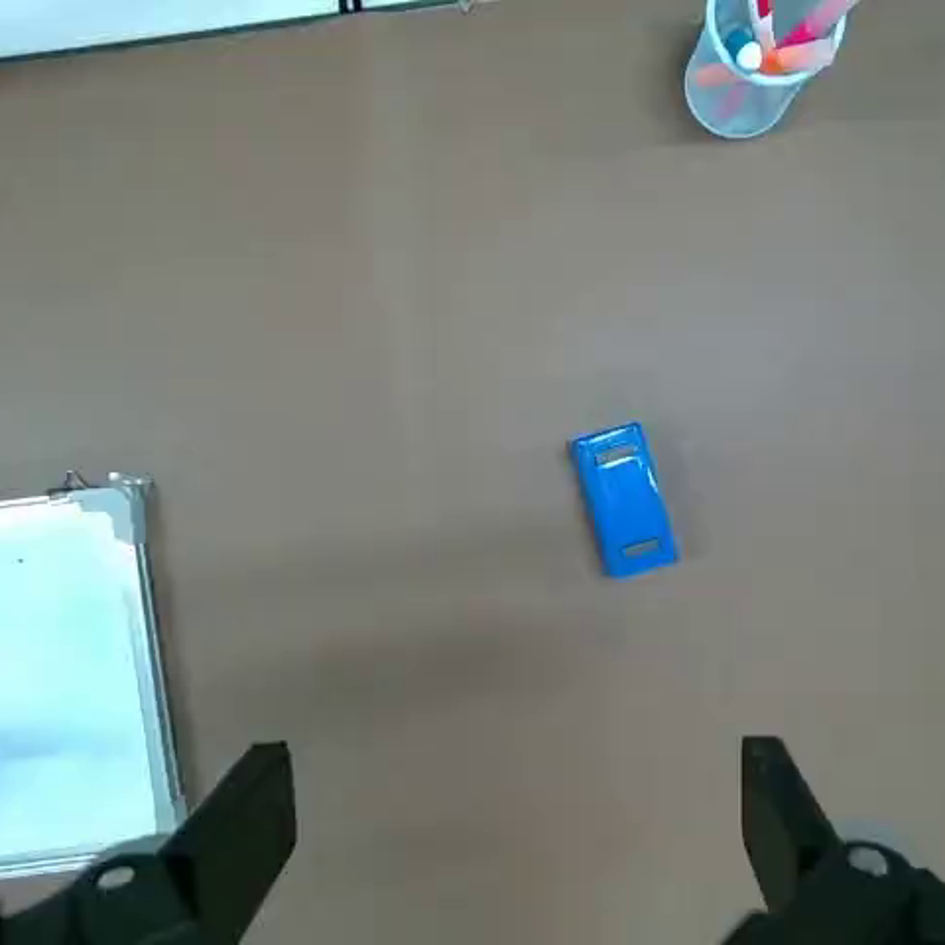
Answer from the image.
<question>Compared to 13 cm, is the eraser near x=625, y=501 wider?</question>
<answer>no</answer>
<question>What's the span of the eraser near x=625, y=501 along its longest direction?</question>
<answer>11.0 cm</answer>
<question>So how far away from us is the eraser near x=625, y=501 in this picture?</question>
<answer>56.0 cm</answer>
